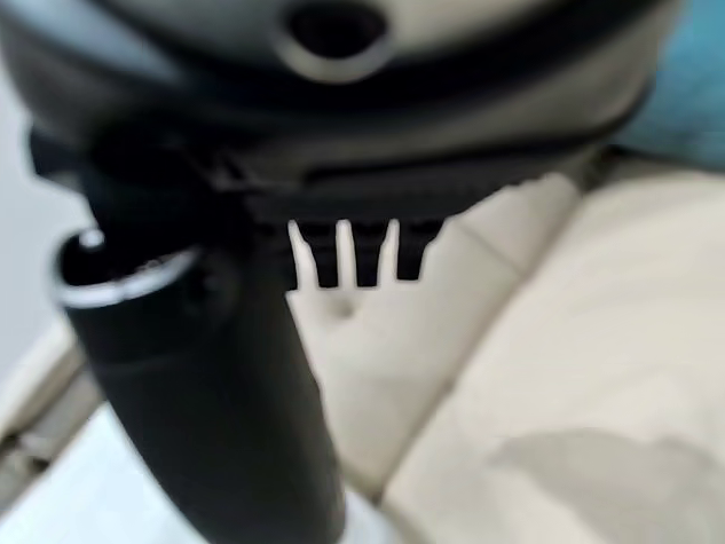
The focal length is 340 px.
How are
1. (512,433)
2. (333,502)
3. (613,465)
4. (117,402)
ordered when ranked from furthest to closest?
(512,433), (613,465), (333,502), (117,402)

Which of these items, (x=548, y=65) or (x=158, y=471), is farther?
(x=158, y=471)

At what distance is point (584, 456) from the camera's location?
0.260m

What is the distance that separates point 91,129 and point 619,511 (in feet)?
1.070

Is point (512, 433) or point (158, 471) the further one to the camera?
point (512, 433)

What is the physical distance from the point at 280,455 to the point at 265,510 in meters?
0.017

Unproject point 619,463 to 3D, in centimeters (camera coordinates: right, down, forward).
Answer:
(18.2, 13.6, 24.0)

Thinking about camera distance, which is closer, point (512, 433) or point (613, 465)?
point (613, 465)

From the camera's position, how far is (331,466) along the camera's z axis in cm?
9.6

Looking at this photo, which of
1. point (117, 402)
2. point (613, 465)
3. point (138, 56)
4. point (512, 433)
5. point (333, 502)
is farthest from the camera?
point (512, 433)

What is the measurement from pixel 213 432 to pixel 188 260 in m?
0.036

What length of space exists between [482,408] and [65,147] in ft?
1.317

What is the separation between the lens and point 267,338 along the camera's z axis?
7.1cm

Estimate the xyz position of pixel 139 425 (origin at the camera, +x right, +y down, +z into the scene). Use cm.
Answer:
(-4.3, 3.0, 6.6)

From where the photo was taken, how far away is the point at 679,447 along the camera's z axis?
0.723 ft

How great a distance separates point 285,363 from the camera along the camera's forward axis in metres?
0.076

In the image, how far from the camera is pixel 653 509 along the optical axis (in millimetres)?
210

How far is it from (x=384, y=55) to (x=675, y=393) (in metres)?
0.313

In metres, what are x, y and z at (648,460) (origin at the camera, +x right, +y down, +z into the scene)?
(0.194, 0.128, 0.228)

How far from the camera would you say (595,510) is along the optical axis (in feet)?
0.765

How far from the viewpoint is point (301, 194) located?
61mm

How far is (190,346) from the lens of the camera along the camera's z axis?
60 mm

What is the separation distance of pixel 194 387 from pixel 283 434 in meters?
0.025
